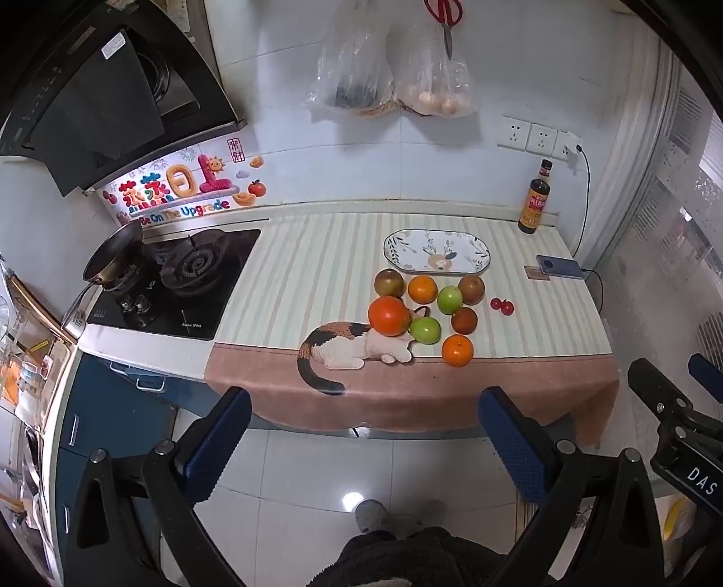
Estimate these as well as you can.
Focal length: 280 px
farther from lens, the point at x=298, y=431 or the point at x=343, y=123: The point at x=298, y=431.
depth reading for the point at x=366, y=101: 46.8 centimetres.
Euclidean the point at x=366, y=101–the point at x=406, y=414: 66.4 centimetres.
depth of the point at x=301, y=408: 56.8 centimetres.
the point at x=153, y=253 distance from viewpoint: 82.5 centimetres.
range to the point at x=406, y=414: 53.6 centimetres.
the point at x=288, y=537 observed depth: 86.3 centimetres.
